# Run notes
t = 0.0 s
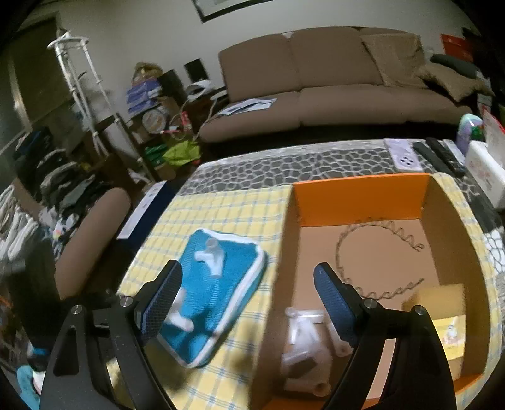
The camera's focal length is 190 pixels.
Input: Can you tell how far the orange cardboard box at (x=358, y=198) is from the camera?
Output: Roughly 26.1 cm.
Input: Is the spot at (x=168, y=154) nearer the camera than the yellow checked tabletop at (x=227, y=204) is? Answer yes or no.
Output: No.
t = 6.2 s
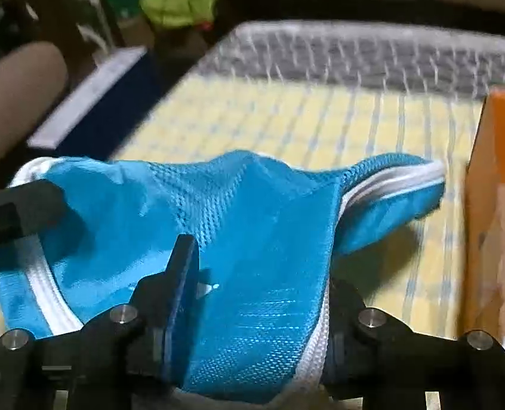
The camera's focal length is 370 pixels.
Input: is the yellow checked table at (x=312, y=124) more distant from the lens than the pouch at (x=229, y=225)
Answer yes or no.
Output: Yes.
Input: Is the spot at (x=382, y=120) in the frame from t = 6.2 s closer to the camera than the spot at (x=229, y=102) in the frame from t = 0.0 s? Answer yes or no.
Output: Yes.
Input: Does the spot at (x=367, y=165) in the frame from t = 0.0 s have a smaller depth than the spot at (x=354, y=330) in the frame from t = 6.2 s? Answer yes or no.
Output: No.
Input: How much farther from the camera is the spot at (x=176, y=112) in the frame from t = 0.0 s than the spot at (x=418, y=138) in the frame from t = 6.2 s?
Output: 118.4 cm.
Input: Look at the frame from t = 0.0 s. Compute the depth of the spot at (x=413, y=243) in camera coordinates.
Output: Roughly 22.3 cm.
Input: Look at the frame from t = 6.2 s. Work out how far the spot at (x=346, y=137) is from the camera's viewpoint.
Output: Roughly 35.8 cm.
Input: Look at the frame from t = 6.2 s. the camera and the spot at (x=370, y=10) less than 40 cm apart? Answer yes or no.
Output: No.
